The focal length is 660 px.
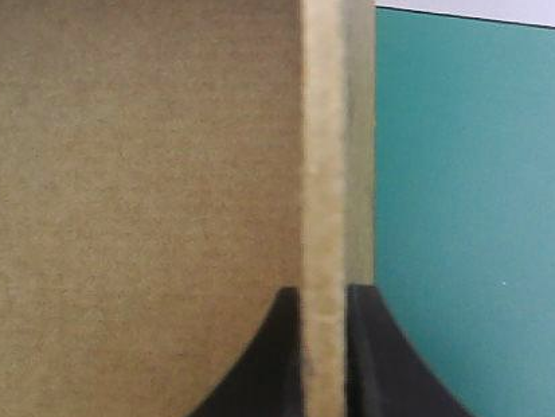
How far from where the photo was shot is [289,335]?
0.328 feet

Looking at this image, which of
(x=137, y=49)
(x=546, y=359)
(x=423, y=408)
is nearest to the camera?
(x=423, y=408)

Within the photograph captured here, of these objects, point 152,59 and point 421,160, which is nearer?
point 152,59

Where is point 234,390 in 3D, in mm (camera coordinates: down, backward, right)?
(23, -86, -5)

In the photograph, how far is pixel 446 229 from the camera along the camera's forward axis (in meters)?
0.410

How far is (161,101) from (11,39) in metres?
0.042

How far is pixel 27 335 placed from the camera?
0.184 metres

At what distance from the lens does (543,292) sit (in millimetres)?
379

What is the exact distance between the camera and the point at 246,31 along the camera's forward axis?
0.173 metres

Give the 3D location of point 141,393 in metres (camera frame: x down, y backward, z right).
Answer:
(0.049, -0.185, -0.036)

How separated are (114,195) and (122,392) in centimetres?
5.2

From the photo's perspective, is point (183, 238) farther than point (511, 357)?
No

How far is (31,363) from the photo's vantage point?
0.607ft

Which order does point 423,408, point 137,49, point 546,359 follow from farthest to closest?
point 546,359, point 137,49, point 423,408

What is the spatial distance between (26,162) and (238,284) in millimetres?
64

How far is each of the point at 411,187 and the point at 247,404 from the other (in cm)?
35.9

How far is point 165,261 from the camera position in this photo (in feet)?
0.591

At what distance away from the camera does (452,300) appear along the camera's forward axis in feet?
1.291

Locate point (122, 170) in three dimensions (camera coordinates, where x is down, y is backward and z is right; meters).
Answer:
(-0.010, -0.178, -0.041)

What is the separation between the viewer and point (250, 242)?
0.587ft

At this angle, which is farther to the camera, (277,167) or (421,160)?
(421,160)

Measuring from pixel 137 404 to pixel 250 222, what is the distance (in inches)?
2.25

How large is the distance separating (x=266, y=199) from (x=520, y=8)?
34.3 cm
